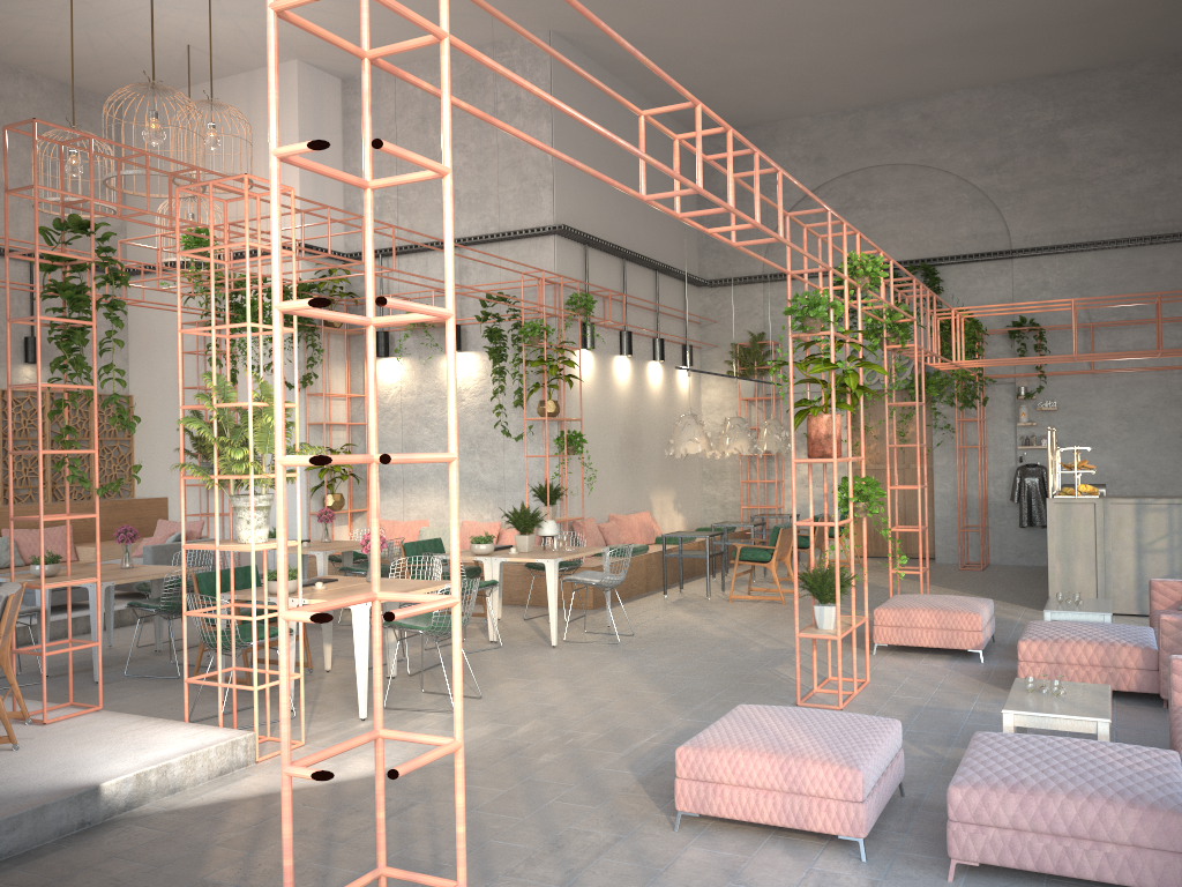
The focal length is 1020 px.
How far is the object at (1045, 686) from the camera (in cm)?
572.3
